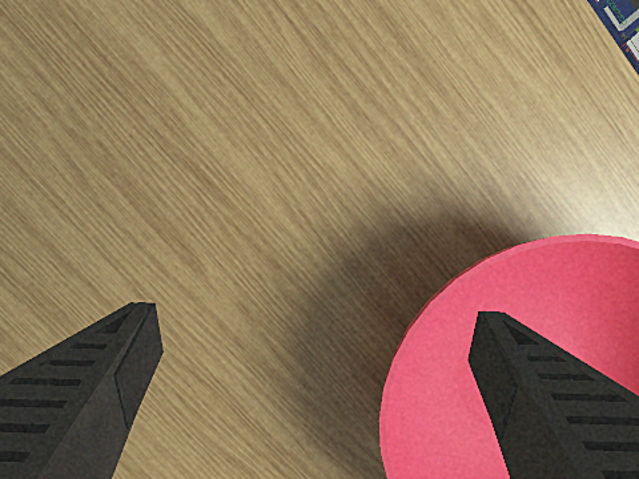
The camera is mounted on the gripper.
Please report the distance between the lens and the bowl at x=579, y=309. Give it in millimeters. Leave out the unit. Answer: 258
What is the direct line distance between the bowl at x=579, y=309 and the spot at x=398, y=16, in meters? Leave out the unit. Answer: 0.177
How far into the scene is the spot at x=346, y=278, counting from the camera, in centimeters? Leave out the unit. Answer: 25.4
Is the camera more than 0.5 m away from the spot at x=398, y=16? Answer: no
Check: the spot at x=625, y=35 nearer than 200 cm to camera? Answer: yes
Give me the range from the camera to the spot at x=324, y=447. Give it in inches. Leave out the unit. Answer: 10.6
